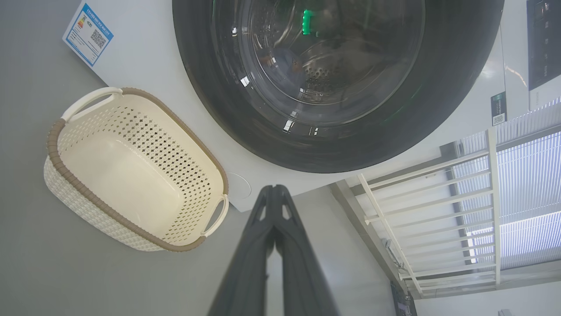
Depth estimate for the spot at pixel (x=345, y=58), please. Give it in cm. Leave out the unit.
38.2
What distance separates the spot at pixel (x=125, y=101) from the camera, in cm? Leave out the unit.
38.4
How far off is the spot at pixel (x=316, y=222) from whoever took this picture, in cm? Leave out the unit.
118.6
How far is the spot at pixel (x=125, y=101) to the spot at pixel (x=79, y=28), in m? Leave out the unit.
0.178
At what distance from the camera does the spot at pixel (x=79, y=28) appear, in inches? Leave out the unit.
15.2
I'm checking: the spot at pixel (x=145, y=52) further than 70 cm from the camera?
No
